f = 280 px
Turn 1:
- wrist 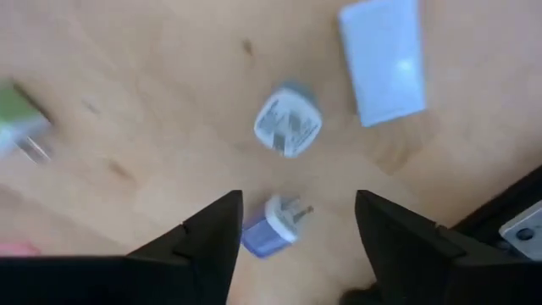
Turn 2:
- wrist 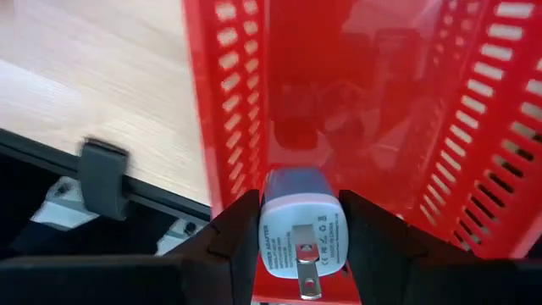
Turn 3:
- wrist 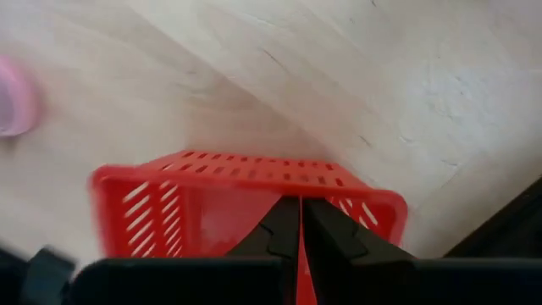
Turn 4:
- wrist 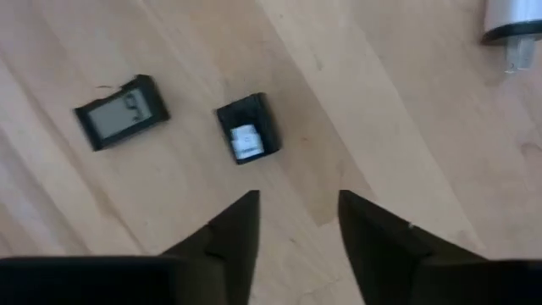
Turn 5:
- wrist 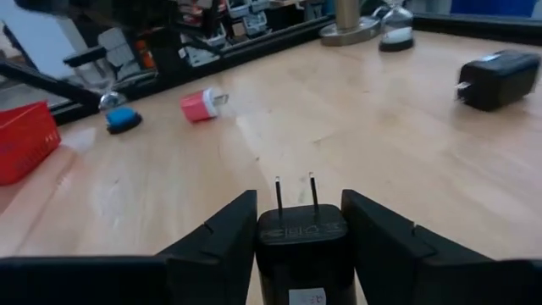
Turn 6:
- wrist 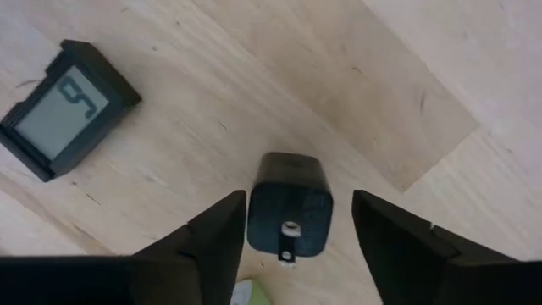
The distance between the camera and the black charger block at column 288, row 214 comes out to 10.4 cm.
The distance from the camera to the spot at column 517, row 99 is 12.5 cm.
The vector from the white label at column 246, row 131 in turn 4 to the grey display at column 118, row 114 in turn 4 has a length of 10.2 cm.
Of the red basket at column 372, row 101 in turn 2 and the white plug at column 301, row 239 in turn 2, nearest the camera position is the white plug.
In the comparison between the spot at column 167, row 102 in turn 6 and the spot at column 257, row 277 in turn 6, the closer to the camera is the spot at column 167, row 102 in turn 6.
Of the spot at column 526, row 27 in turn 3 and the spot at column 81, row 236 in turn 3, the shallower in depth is the spot at column 526, row 27 in turn 3.
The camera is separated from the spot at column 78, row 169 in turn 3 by 16.6 cm.
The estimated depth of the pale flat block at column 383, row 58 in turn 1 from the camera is 14.2 cm.
